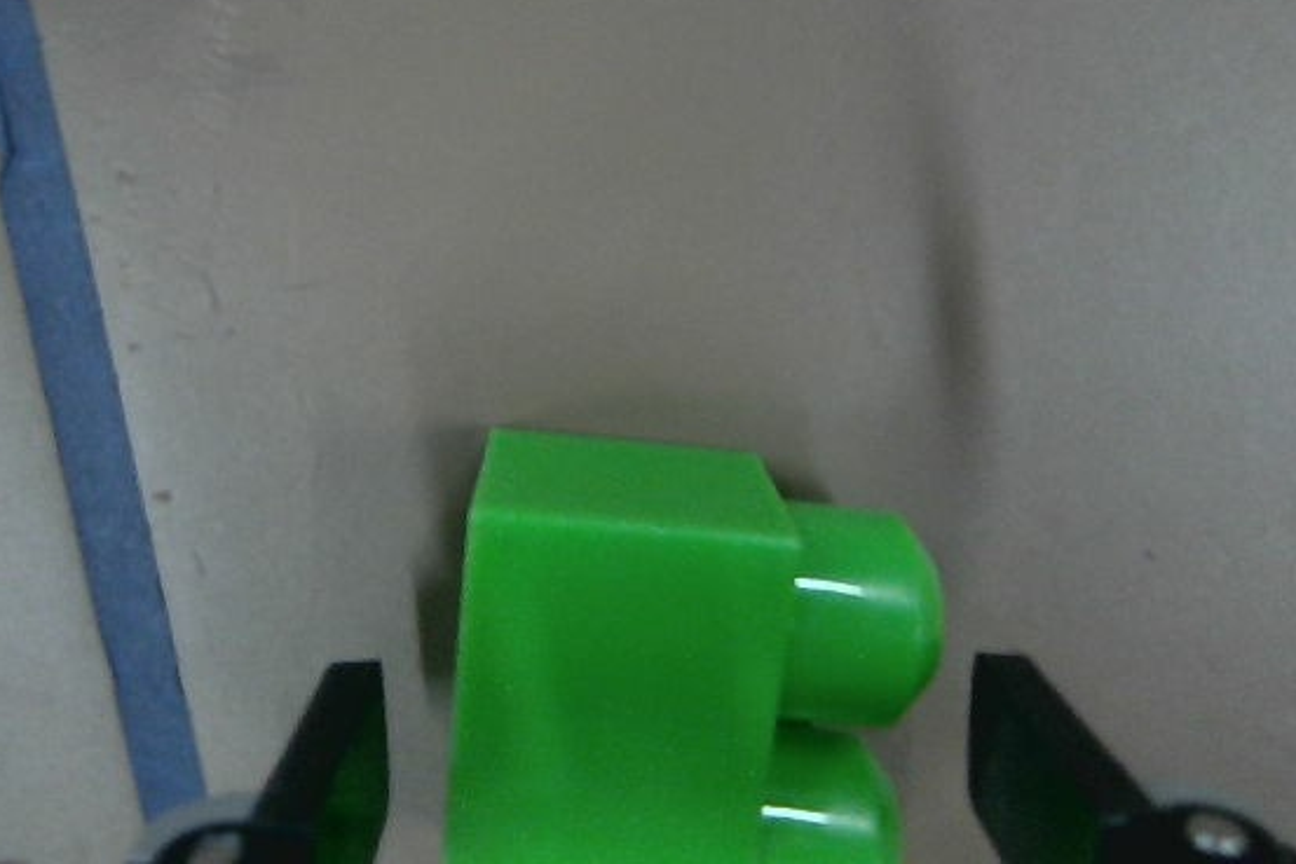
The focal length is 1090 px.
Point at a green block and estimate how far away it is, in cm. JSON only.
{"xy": [659, 612], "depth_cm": 12.3}
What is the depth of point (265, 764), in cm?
16.2
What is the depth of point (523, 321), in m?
0.15
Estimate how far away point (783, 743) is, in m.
0.14
